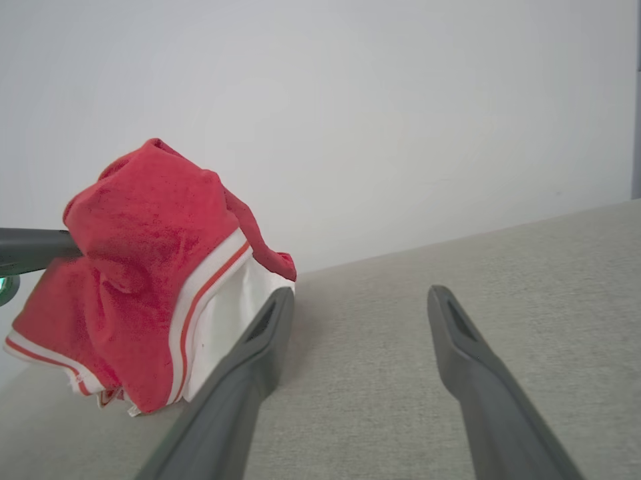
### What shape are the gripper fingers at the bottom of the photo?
They are long and narrow, tapering towards rounded tips.

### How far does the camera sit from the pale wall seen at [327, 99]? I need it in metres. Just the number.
0.461

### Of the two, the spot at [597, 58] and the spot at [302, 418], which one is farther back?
spot at [597, 58]

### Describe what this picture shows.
A red and white cloth is held up by a dark arm at the left over a plain grey surface, with a pale wall behind and two grey gripper fingers in front.

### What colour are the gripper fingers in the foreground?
Dark grey

